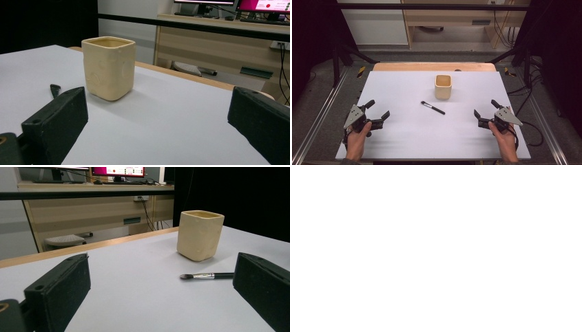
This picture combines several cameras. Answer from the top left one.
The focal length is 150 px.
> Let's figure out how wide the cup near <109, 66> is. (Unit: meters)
0.096 m
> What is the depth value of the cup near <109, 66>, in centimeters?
25.3 cm
